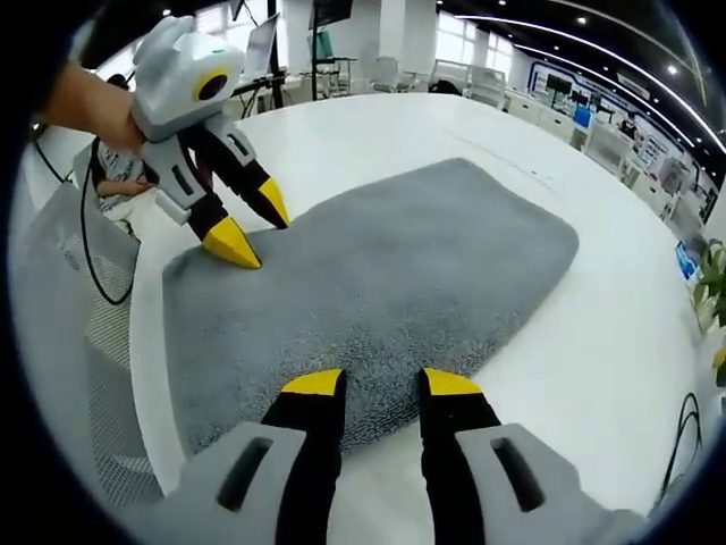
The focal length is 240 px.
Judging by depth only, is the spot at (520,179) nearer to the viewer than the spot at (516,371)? No
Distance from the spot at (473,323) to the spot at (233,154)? ~223 millimetres
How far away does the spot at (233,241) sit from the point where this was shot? ~150 millimetres
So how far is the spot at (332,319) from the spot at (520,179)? ~346 millimetres
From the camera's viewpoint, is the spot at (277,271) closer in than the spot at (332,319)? No
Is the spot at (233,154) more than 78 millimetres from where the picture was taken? Yes
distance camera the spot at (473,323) ~143 millimetres
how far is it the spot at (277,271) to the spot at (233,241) ~41 millimetres
